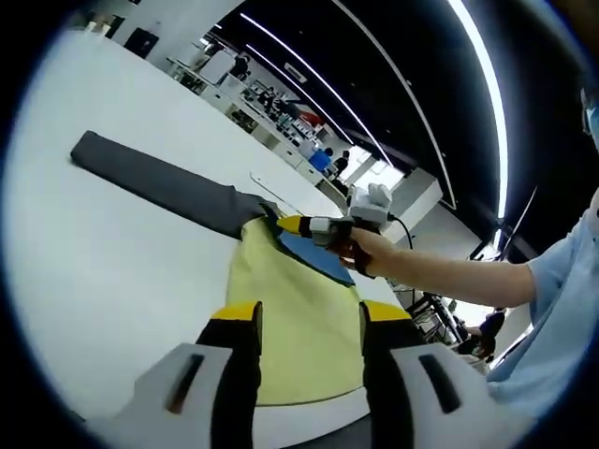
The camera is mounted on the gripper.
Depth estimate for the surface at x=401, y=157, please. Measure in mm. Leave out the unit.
4786
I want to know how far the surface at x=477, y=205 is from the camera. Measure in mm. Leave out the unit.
3119
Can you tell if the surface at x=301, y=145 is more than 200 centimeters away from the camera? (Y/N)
Y
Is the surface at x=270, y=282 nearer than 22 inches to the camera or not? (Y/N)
Y
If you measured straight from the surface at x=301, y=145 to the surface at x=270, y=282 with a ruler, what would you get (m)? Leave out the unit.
3.078
